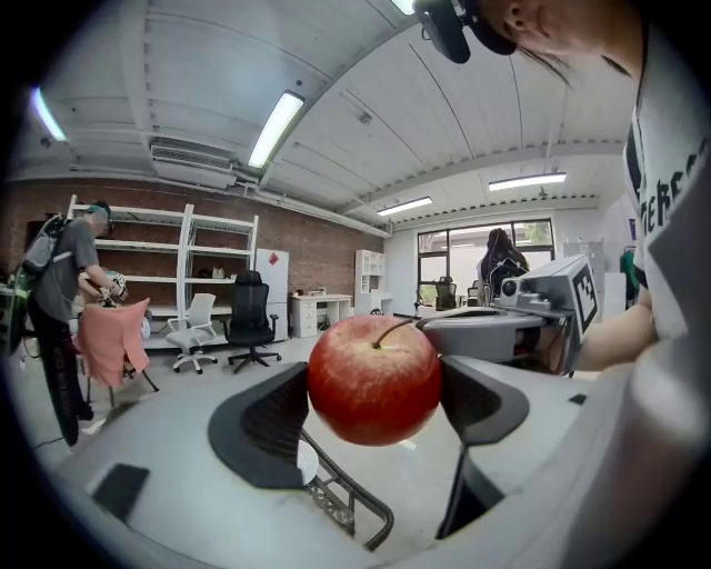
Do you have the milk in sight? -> nope
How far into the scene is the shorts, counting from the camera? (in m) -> The camera can't see the shorts from here.
The point at (370, 138) is less than 2.6 metres from camera, true? -> yep
Point to an apple, then give the depth in m. -> (373, 380), 0.06 metres
I want to know how far the point at (396, 202) is from the camera. (in m) -> 3.20 metres
